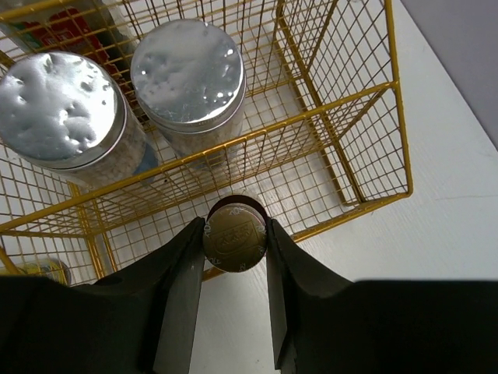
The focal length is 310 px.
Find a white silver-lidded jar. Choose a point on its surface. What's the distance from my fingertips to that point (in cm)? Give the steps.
Where the fingertips would meet: at (236, 225), depth: about 14.9 cm
White silver-lidded jar: at (68, 120), depth: about 14.4 cm
Forward = object depth - fingertip depth = 14.4 - 14.9 = -0.5 cm
Right of the fingertips: about -8.0 cm
Down from the fingertips: about -5.0 cm
Distance = sqrt(forward^2 + right^2 + down^2) = sqrt((-0.5)^2 + (-8.0)^2 + (-5.0)^2) = 9.4 cm
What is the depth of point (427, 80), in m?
0.361
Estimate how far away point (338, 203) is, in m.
0.334
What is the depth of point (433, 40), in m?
0.359
